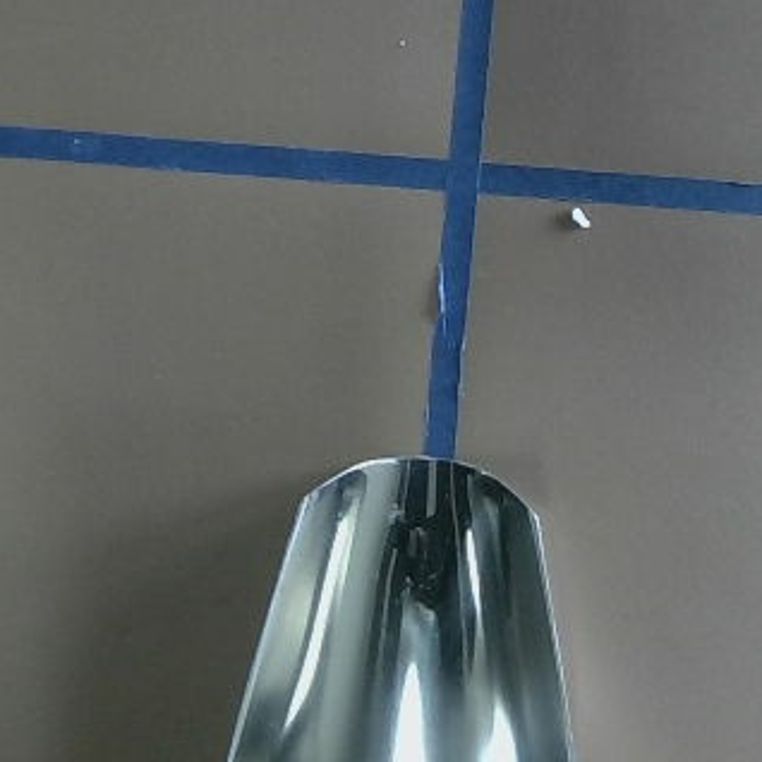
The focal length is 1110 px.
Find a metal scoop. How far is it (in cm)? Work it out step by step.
Position in the image: (401, 758)
Edges: (250, 676), (559, 676)
Size in the image = 559 - 250 = 309 px
Physical size ≈ 9.0 cm
Depth = focal length · physical size / size in the image = 1110 · 9.0 / 309 = 32.3 cm
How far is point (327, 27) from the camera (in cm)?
35.5
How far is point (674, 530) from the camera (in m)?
0.344
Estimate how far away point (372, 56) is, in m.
0.354
